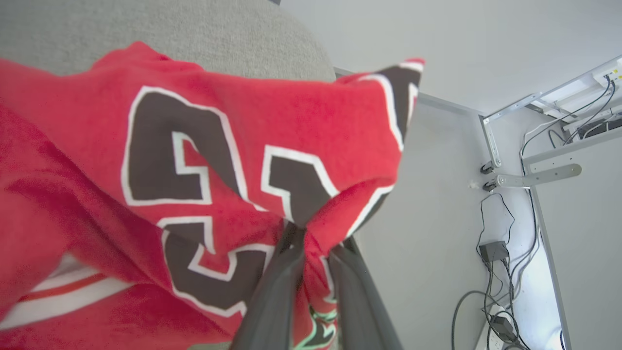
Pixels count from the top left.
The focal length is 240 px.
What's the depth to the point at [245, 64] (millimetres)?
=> 238
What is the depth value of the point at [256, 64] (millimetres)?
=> 245
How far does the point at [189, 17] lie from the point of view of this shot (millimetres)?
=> 230
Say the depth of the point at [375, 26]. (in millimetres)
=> 510
